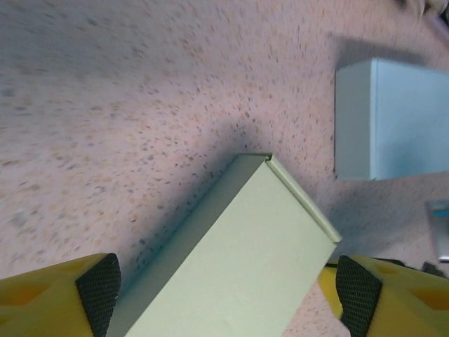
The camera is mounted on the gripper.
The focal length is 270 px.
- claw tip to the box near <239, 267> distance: 9cm
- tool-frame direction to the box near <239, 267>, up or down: down
